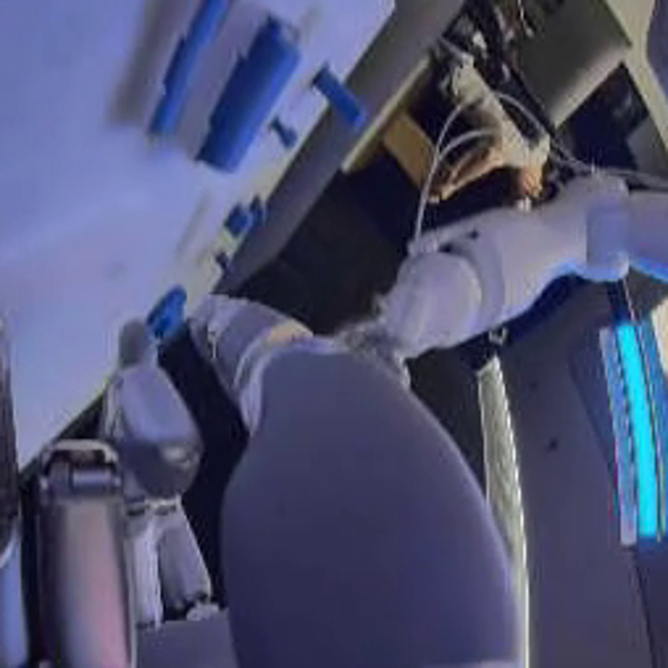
farther from camera (the surface at (98,143) vs the surface at (214,153)) = the surface at (214,153)
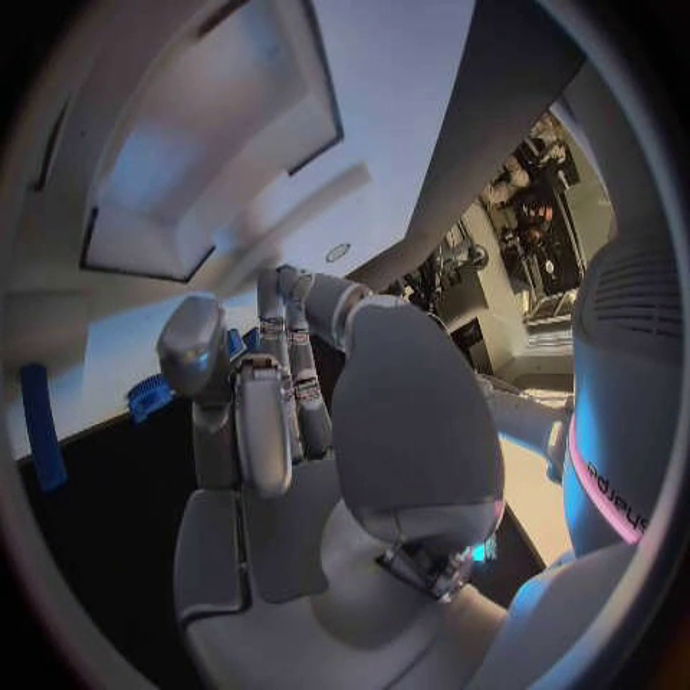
farther from camera (the surface at (407,190) vs the surface at (328,168)) = the surface at (407,190)
